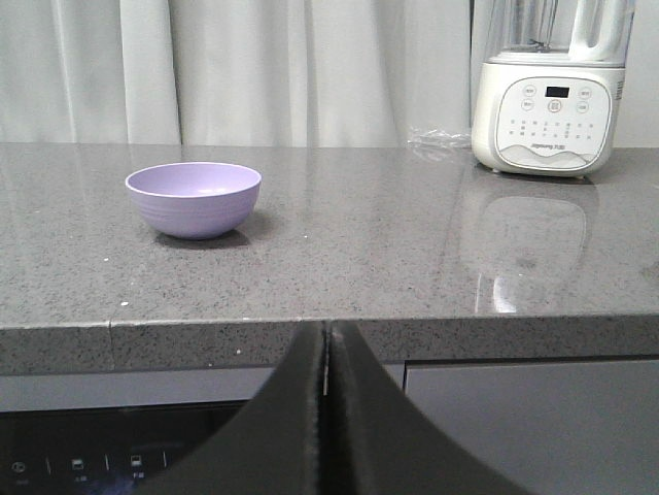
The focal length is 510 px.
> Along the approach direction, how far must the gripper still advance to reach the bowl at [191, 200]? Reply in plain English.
The gripper's remaining advance to be level with the bowl at [191, 200] is 13.4 in.
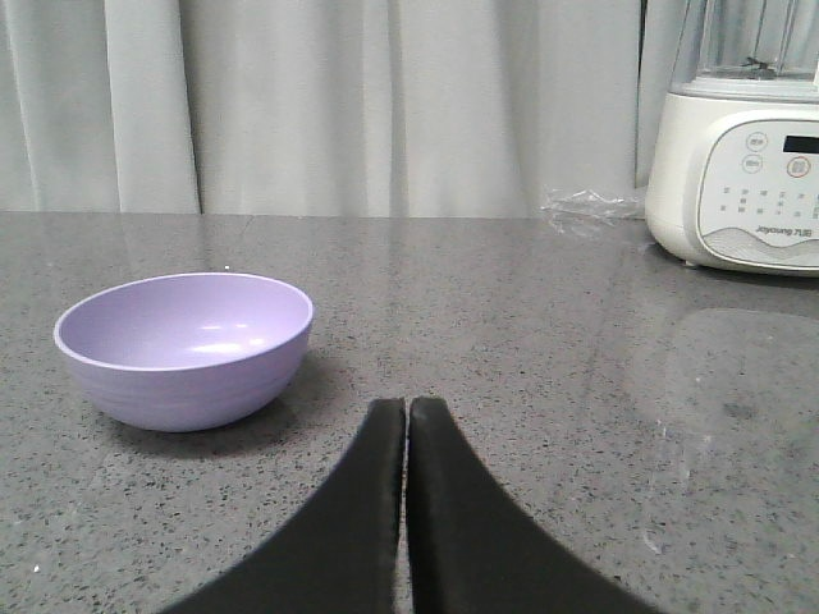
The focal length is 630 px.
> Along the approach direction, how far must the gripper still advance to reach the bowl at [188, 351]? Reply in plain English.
The gripper's remaining advance to be level with the bowl at [188, 351] is 10.1 in.
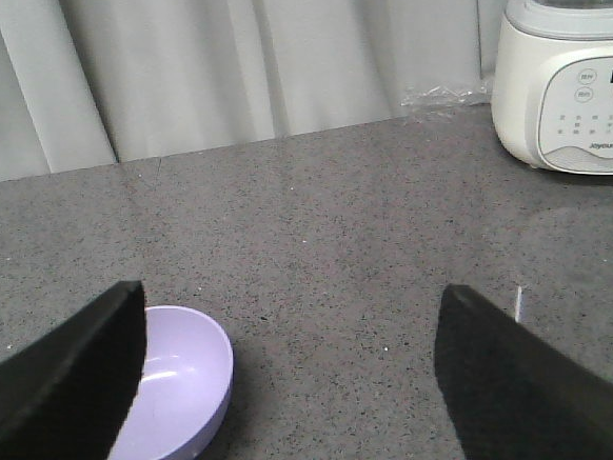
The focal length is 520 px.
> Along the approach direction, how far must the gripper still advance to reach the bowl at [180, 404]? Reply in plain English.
The gripper's remaining advance to be level with the bowl at [180, 404] is 8.2 in.
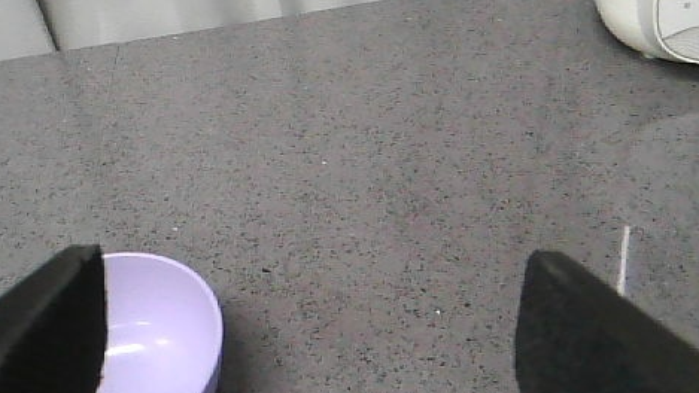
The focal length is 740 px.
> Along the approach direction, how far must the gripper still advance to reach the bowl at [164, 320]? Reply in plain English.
The gripper's remaining advance to be level with the bowl at [164, 320] is 9.6 in.
